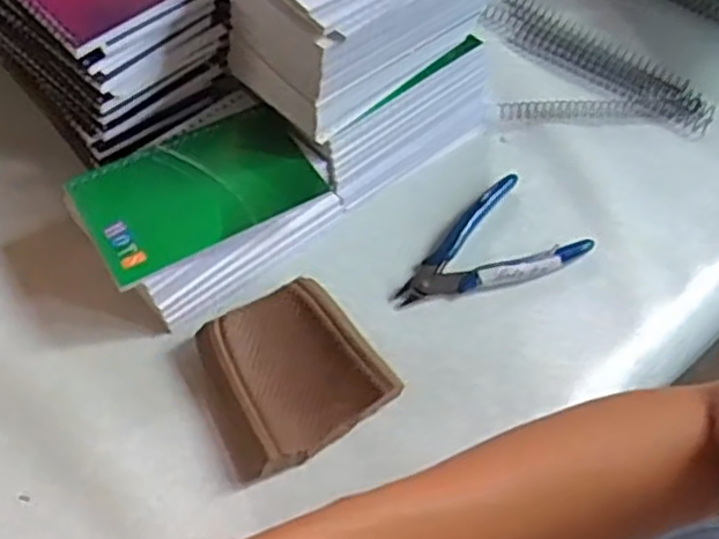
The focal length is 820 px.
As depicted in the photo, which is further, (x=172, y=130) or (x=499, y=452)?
(x=172, y=130)

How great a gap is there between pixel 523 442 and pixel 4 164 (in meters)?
0.368

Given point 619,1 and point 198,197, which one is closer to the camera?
point 198,197

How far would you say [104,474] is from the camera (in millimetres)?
416

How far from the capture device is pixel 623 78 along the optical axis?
2.015 feet

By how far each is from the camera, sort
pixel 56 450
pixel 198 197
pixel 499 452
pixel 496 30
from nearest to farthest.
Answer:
pixel 499 452, pixel 56 450, pixel 198 197, pixel 496 30

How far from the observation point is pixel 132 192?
463 mm

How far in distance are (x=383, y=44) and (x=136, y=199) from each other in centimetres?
16.2

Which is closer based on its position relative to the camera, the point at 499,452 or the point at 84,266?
the point at 499,452

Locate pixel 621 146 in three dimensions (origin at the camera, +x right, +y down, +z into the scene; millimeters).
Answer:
(182, -86, 579)

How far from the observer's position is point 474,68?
536 mm

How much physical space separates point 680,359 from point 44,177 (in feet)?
1.346

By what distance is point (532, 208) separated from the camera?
54.1cm

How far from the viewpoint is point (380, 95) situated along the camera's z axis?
488mm

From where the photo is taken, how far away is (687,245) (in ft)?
1.747

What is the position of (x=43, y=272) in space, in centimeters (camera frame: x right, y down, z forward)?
(-18.6, 0.2, 47.8)

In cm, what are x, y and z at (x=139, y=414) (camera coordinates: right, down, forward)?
(-11.8, 7.8, 43.5)

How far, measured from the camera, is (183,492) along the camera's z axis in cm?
41.7

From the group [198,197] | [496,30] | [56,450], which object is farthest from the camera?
[496,30]

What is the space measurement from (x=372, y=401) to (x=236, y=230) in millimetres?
119

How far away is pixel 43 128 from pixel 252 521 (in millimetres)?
290

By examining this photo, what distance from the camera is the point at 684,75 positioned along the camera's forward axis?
61.1cm

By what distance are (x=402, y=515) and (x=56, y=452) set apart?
205 mm
